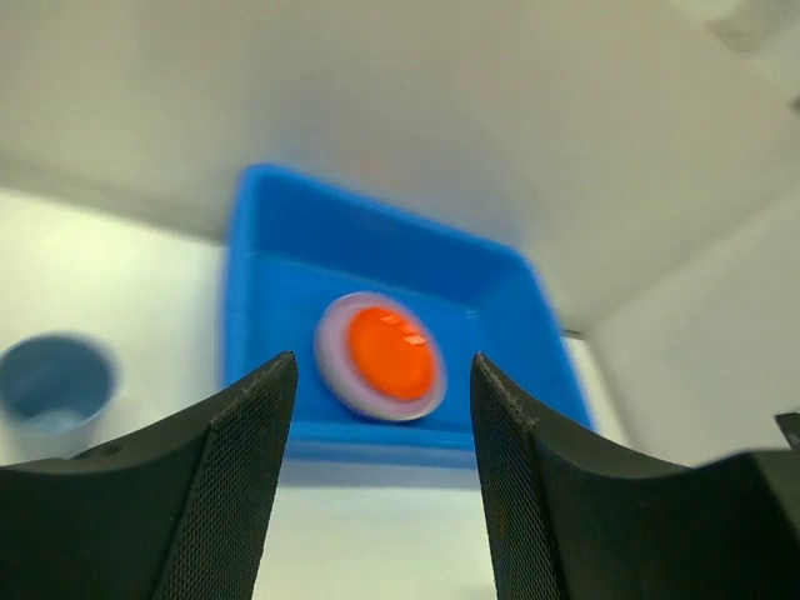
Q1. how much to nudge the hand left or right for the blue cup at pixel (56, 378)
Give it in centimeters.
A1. My estimate is 30.4 centimeters left.

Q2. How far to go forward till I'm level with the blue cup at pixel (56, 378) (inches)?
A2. 5.6 inches from the fingertips.

